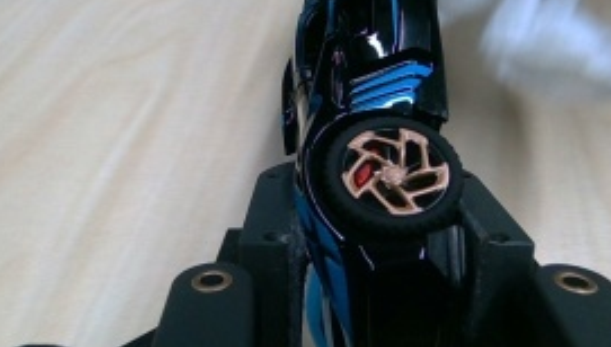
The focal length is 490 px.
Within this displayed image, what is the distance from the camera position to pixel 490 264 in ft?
0.236

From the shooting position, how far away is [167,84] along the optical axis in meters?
0.182

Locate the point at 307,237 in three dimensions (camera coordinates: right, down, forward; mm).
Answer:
(0, 11, 83)

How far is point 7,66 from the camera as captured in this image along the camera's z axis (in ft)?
0.628

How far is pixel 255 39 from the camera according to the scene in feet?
0.636

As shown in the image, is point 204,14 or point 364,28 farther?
point 204,14

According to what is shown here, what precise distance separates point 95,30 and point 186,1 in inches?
1.53

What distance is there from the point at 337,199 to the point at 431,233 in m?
0.016

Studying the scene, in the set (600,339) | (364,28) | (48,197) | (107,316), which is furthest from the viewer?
(48,197)

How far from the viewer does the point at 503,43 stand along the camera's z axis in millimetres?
116

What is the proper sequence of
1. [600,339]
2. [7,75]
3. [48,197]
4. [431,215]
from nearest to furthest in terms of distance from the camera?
[600,339]
[431,215]
[48,197]
[7,75]

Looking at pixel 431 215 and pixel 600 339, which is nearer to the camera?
pixel 600 339

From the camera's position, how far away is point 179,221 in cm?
14.8

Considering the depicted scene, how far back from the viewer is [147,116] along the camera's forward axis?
173 millimetres

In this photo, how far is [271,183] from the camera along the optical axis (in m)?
0.094

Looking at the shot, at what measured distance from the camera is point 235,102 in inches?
6.88

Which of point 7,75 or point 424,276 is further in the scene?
point 7,75

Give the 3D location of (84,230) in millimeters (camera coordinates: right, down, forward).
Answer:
(-66, 17, 148)

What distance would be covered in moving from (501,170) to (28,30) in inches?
7.57

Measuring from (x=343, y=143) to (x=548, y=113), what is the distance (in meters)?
0.112

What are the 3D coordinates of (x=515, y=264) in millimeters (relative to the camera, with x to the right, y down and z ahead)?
(31, 14, 72)

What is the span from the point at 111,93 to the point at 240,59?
49mm

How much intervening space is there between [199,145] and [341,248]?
98 millimetres
